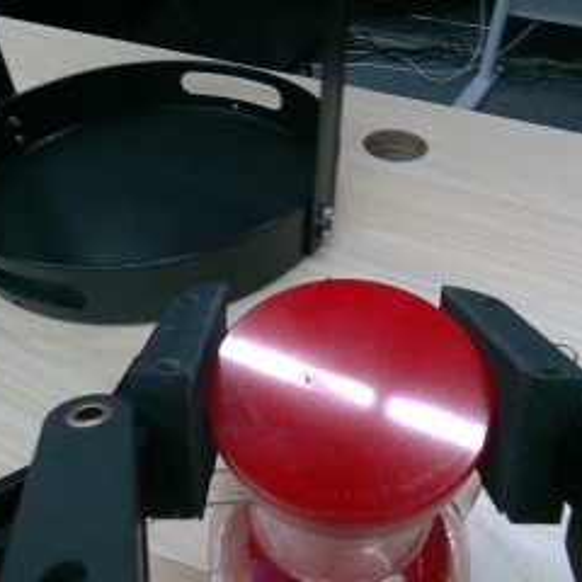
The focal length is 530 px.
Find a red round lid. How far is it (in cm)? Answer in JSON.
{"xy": [352, 394], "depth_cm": 7.8}
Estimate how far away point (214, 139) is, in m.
0.412
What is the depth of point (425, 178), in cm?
37.5
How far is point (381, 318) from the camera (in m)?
0.088
